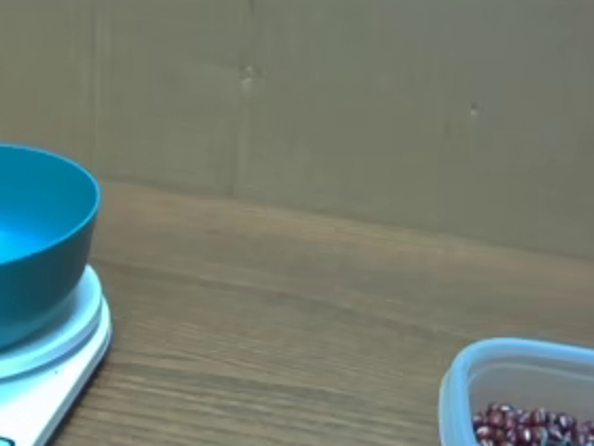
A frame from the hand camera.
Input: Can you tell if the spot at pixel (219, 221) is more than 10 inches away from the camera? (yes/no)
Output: Yes.
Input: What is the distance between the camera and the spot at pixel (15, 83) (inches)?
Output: Around 25.6 inches.
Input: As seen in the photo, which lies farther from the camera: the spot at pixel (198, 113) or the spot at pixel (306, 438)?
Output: I'd go with the spot at pixel (198, 113).
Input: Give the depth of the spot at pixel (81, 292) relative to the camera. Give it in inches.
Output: 15.4 inches, roughly.
